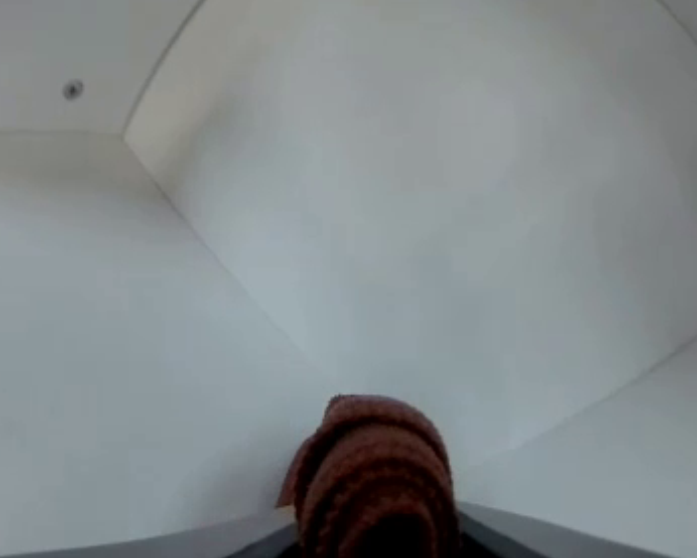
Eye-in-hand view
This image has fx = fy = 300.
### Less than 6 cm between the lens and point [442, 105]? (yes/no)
No

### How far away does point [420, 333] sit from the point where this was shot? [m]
0.171 m

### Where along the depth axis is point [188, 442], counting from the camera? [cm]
12.3 cm

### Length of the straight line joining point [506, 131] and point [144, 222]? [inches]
8.8 in

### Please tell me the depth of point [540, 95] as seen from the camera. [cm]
13.0 cm

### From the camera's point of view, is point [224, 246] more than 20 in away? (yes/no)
No

